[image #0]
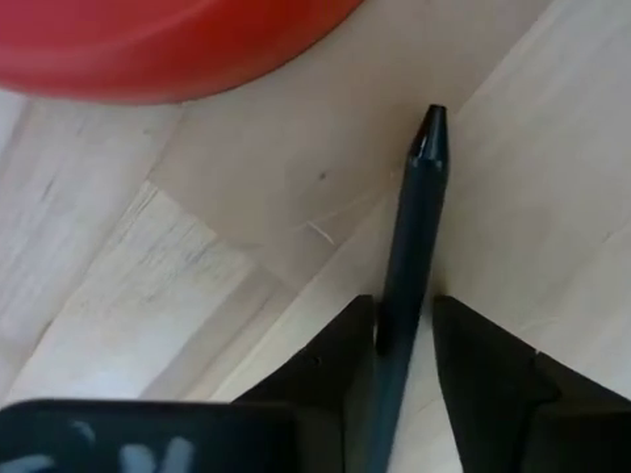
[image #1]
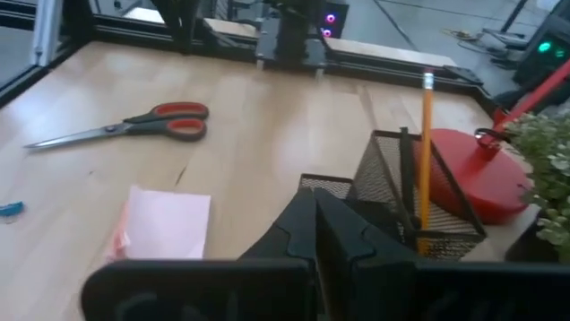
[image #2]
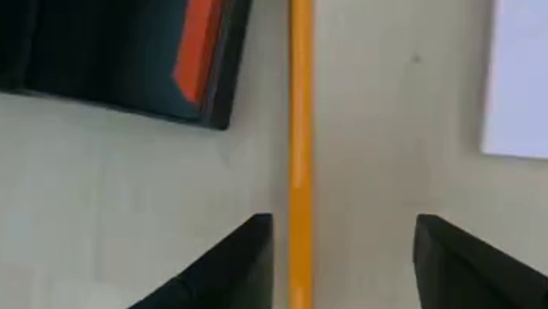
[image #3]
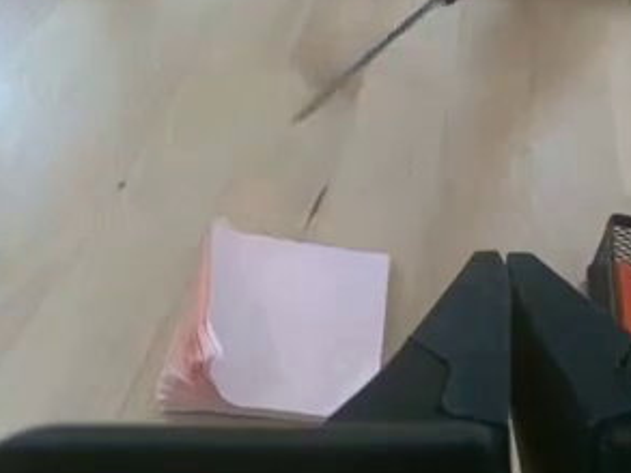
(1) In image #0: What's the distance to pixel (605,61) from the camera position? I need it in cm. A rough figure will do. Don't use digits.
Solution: Eight centimetres
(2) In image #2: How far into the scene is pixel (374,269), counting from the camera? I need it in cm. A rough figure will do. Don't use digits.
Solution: Seventeen centimetres
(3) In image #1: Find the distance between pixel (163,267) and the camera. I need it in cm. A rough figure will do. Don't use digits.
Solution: Three centimetres
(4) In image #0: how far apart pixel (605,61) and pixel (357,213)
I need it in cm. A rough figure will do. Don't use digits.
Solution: Six centimetres
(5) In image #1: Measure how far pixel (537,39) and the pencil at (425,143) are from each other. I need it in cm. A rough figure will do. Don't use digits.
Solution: Three hundred eighty centimetres
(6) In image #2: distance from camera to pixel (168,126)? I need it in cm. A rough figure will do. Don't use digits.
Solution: Seventeen centimetres
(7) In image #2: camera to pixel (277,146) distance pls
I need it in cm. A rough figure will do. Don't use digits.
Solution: Seventeen centimetres
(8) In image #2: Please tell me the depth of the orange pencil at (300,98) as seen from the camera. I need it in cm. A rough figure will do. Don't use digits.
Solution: Sixteen centimetres
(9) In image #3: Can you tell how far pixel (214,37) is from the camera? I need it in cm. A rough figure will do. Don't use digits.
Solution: Forty-one centimetres
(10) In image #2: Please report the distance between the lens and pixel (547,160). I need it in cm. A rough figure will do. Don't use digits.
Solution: Sixteen centimetres
